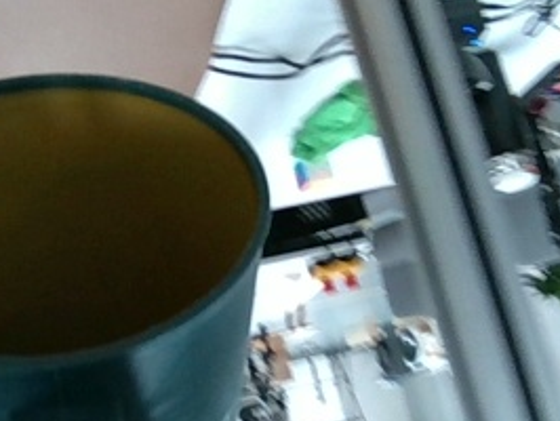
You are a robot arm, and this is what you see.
What's the distance to the cup @ (34, 192) from the camera position in centimeters? Roughly is fine. Use a full sentence.
Answer: The camera sees the cup @ (34, 192) at a depth of 17 centimeters.
Compare the depth of the point at (186, 331) and the point at (487, 171); which is closer to the camera? Use a full sentence.
Answer: Comparing the point at (186, 331) and the point at (487, 171), the smaller distance from the camera belongs to the point at (186, 331).
The point at (392, 108) is how far from the point at (146, 137) in centimeters? Roughly is fine. Use a full sentence.
Answer: The straight-line distance between the point at (146, 137) and the point at (392, 108) is 30 centimeters.
camera to the point at (5, 321) distance pls
Give it in centimeters. Roughly is fine. Use a full sentence.
Answer: Looking through the camera, the point at (5, 321) is about 19 centimeters away.
At what distance from the camera does the point at (146, 137) appear in centimeters? Roughly is fine. Use a full sentence.
Answer: The photo places the point at (146, 137) at a depth of 17 centimeters.
Of the point at (78, 388) and the point at (392, 108), which lies nearer to the camera? Use a full sentence.
Answer: Weighing the point at (78, 388) against the point at (392, 108) for camera distance, the nearer is the point at (78, 388).
Is the point at (38, 110) more distant from the camera than 30 centimeters? Yes or no?
Answer: No
